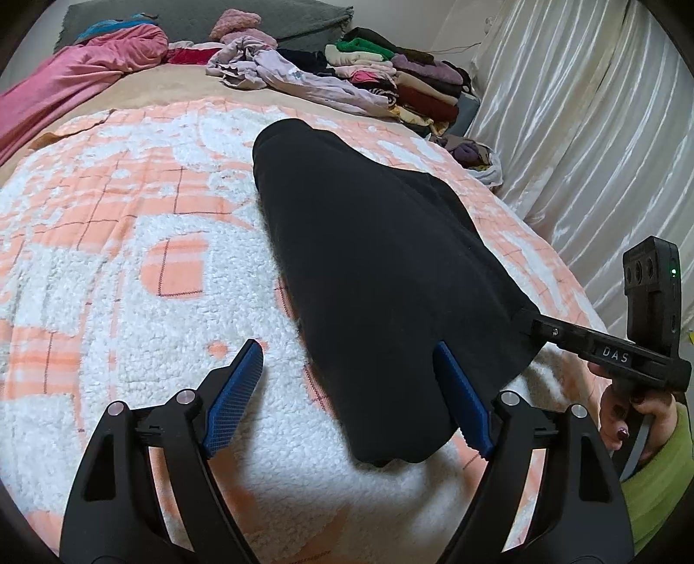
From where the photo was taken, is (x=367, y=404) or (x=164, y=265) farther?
(x=164, y=265)

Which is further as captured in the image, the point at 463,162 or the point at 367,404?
the point at 463,162

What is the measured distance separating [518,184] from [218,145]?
5.173 ft

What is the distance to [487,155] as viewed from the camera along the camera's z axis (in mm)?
1381

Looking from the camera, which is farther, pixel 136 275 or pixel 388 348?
pixel 136 275

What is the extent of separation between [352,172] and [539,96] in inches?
73.79

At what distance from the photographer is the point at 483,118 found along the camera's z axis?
1.49 metres

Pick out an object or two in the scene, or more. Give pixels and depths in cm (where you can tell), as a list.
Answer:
- black garment [381, 278]: 11.8 cm
- fleece blanket [108, 269]

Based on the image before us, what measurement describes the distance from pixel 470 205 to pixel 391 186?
31.8cm

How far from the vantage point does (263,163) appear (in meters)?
0.19

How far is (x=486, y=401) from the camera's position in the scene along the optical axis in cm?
7.0

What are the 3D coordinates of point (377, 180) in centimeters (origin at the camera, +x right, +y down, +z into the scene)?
(2.0, -6.2, 16.4)

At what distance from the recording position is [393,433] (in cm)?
8.7

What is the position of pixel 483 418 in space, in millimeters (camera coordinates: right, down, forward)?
(41, 42, 63)

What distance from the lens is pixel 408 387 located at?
0.09 metres

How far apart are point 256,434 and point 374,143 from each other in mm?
514

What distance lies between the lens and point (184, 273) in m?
0.14

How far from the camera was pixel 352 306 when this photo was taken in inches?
4.50
